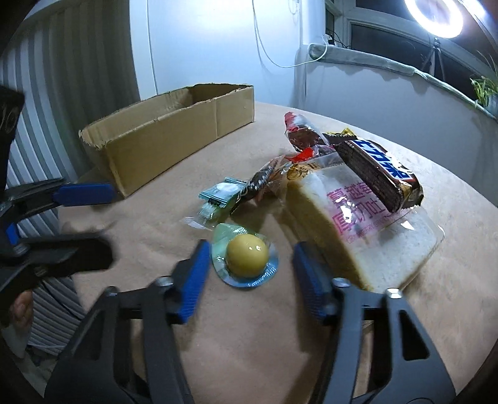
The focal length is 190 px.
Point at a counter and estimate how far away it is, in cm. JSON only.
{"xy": [311, 342], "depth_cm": 7.8}
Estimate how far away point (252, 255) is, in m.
0.105
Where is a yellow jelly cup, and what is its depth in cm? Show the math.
Position in the image: (247, 253)
Edges: (242, 278), (251, 234)
Span in the image = sqrt((251 - 242)^2 + (278 - 234)^2) = 45 px
Actual span: about 2.7 cm
Distance = focal length * actual span / span in the image = 190 * 2.7 / 45 = 11.4 cm
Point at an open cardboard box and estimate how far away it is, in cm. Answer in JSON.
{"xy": [162, 140], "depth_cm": 18.1}
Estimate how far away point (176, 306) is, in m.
0.066
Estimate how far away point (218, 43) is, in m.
0.345
